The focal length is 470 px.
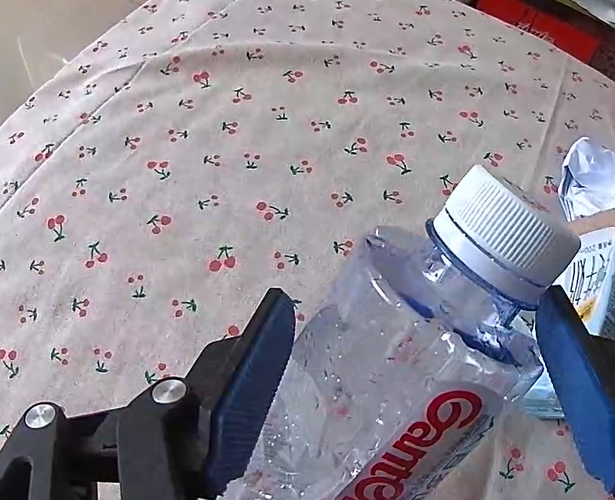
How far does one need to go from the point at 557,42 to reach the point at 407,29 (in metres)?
0.67

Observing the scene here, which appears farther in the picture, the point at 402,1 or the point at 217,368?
the point at 402,1

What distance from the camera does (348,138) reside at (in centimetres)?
31.0

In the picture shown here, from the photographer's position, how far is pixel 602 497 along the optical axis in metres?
0.20

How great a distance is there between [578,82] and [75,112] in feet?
1.41

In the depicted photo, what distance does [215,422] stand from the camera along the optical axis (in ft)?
0.25

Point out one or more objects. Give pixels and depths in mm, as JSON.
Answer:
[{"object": "bottle", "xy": [395, 395], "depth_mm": 95}]

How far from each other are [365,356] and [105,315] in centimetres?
18.6

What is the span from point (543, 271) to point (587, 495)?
0.20m

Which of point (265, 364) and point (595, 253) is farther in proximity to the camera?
point (595, 253)

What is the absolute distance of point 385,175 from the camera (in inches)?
11.67

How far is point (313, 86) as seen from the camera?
0.33m

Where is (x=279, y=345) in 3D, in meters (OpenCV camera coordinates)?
(-0.007, 0.021, 0.104)

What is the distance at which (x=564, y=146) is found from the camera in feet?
1.05

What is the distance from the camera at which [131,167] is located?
0.955 feet

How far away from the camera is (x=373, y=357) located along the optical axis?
100 mm

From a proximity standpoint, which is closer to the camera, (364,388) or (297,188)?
(364,388)

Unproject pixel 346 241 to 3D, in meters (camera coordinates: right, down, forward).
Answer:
(0.022, -0.005, 0.271)
